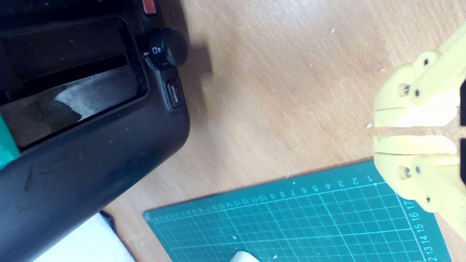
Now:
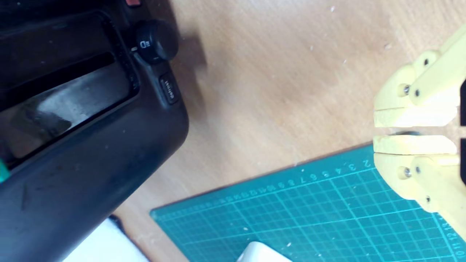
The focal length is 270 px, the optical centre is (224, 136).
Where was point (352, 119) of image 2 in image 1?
[344, 137]
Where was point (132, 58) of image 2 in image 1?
[143, 62]
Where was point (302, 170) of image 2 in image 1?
[293, 182]
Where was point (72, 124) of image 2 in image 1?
[81, 117]
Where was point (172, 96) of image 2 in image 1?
[176, 101]
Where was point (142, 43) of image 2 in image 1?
[154, 48]
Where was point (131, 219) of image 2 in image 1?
[125, 219]
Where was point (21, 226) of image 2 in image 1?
[24, 206]
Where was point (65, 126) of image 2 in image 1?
[75, 118]
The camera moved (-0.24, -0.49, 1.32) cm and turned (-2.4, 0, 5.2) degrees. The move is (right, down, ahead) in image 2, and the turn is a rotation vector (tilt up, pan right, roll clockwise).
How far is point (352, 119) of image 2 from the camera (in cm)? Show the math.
In image 1: (344, 137)
Lens distortion: small
Without the rotation = (344, 137) rotated by (2.4, 0, -5.2) degrees = (343, 115)
Parallax in x = 343 − 352 = -9 px, too small to triangulate
Estimated depth ≈ 25.7 cm
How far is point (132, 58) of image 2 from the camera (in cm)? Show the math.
In image 1: (143, 62)
Lens distortion: small
Without the rotation = (143, 62) rotated by (2.4, 0, -5.2) degrees = (135, 57)
Parallax in x = 135 − 132 = 3 px, too small to triangulate
Estimated depth ≈ 23.0 cm
